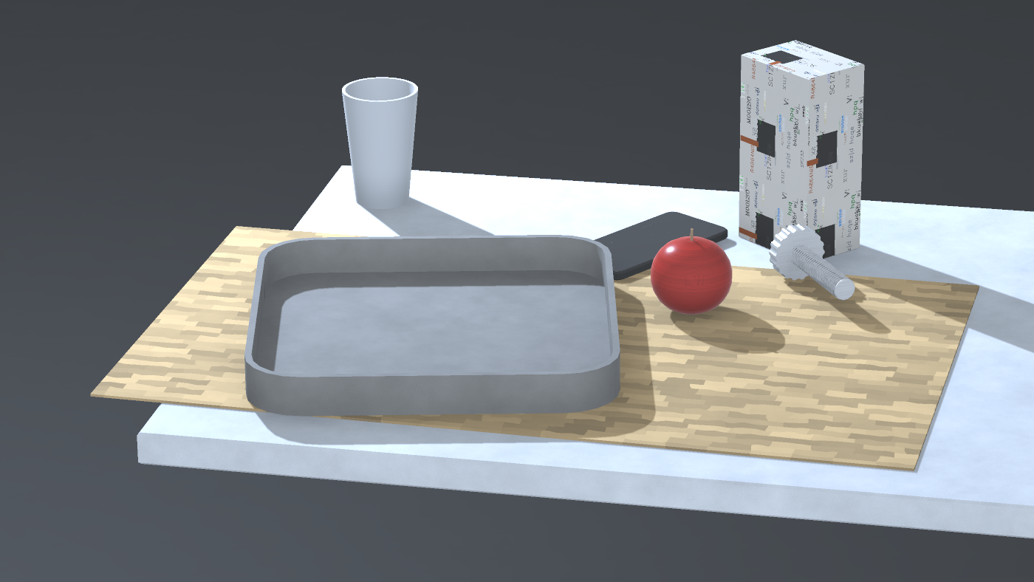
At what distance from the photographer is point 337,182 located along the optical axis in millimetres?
3674

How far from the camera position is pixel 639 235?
3509 mm

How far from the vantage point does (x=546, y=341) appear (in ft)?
10.797

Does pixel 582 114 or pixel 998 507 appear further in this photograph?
pixel 582 114

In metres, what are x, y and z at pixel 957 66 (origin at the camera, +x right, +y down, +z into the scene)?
(0.702, -0.357, 6.189)

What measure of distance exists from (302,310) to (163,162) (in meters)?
2.474

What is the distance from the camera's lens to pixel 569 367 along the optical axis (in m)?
3.238

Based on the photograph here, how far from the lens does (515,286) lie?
3.408 meters

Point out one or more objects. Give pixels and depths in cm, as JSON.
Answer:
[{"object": "bolt", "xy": [806, 260], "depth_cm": 338.8}, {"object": "box", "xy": [800, 145], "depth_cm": 343.1}]

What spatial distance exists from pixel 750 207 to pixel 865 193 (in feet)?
7.107

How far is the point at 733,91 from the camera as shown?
608.6cm

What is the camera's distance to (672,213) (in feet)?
11.684

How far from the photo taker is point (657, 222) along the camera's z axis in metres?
3.538

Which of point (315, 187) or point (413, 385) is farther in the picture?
point (315, 187)

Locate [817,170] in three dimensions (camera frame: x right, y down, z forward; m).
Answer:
(0.266, -0.107, 3.440)

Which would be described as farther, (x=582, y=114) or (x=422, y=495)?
(x=582, y=114)

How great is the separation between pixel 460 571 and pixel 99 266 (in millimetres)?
1107

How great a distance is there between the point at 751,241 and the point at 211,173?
2.336 meters
